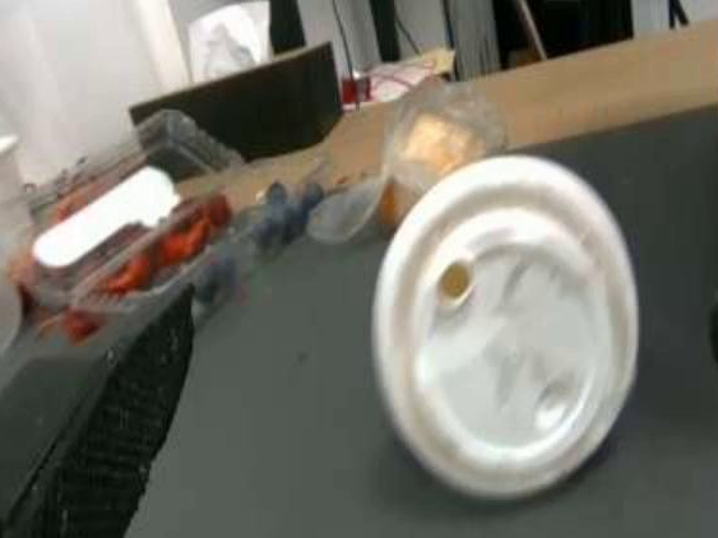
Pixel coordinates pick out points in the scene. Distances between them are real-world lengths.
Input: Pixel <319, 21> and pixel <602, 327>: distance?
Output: roughly 1.039 meters
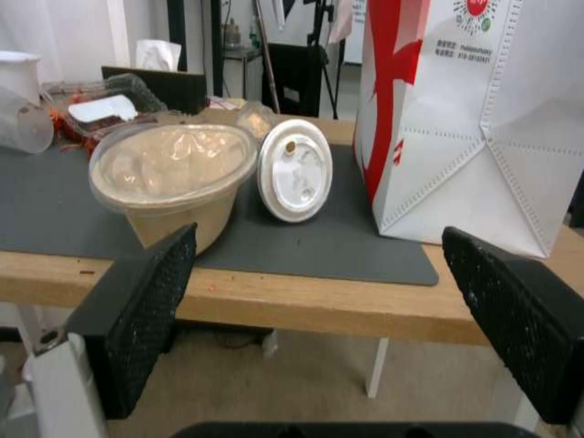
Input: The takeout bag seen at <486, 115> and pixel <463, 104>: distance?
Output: roughly 0.027 meters
